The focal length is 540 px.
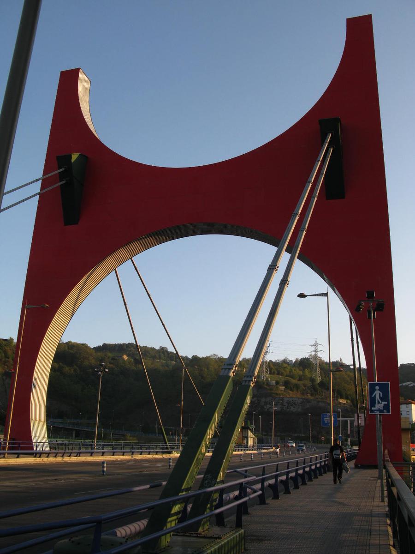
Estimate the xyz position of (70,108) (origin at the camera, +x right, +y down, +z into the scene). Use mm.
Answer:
(-5045, -6219, 19859)

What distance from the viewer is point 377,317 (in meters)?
14.2

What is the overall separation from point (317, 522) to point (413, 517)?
4.03 m

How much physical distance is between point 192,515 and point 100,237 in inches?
543

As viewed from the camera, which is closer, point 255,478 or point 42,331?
point 255,478

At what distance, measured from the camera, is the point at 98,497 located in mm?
3693

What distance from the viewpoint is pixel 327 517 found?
23.3 ft

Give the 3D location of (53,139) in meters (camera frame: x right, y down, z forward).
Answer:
(-5.60, -4.99, 19.59)

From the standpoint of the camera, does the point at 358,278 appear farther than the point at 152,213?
No

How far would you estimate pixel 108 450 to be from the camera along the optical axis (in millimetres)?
22438

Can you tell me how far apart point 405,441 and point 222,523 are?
642 inches

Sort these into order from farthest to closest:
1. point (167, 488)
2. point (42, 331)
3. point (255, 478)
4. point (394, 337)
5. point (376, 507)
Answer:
point (42, 331), point (394, 337), point (376, 507), point (255, 478), point (167, 488)

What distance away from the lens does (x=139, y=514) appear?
26.2 feet

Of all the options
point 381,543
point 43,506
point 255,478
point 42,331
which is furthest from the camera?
point 42,331

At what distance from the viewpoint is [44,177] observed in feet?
52.5

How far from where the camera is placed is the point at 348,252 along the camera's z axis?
1520 centimetres

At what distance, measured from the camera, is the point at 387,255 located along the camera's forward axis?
48.5 feet

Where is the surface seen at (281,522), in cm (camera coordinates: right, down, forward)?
(92, 306, 670)

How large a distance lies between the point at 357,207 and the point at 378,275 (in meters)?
2.16

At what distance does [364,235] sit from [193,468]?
11873 millimetres

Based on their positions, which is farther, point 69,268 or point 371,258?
point 69,268

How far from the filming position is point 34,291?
708 inches

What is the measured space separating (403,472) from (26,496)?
8763mm
